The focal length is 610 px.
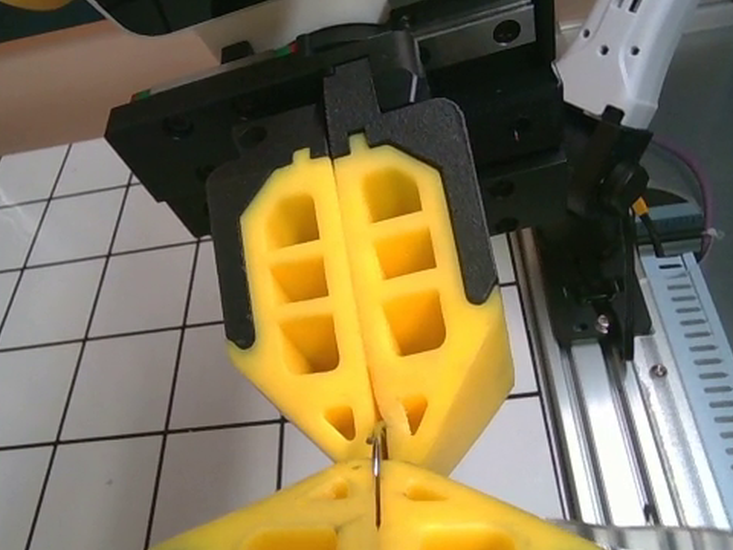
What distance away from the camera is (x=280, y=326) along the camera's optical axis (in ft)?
0.362

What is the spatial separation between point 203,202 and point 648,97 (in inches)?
12.90

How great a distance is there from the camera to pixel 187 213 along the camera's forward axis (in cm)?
15.6

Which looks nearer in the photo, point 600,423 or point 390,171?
point 390,171

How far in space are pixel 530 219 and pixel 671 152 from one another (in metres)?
0.455

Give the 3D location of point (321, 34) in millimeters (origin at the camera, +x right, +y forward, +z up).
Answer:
(-10, 136, 54)

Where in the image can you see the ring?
(376, 456)

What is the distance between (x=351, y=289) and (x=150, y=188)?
0.067 metres

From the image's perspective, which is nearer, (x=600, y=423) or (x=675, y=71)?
(x=600, y=423)

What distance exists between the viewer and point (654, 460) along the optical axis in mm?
406

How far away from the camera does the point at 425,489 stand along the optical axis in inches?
3.20

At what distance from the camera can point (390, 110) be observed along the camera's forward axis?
11.8cm

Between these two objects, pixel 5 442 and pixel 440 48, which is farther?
pixel 5 442

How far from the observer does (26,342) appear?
57.8 centimetres

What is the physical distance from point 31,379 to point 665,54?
574 mm

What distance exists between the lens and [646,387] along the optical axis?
0.434 meters

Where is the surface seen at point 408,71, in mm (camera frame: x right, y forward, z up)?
(8, 120, 41)

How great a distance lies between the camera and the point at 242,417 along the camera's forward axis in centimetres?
48.7
